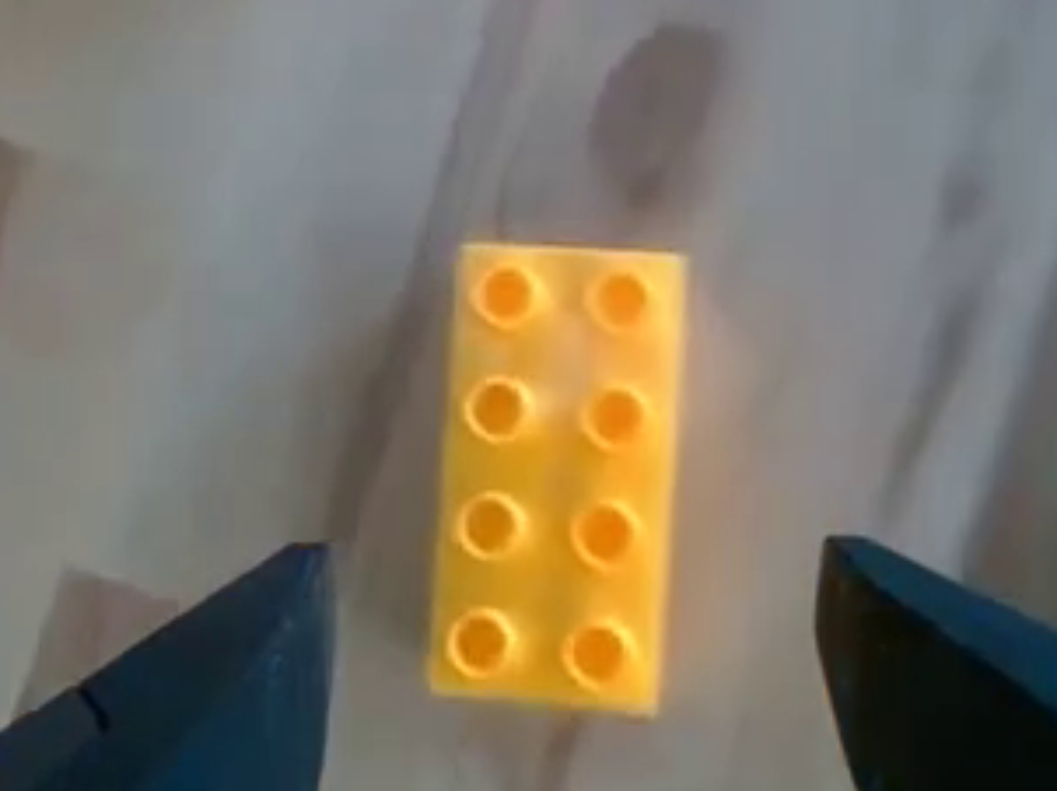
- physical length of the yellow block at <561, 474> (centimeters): 6.5
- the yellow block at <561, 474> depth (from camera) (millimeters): 160
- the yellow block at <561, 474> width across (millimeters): 32
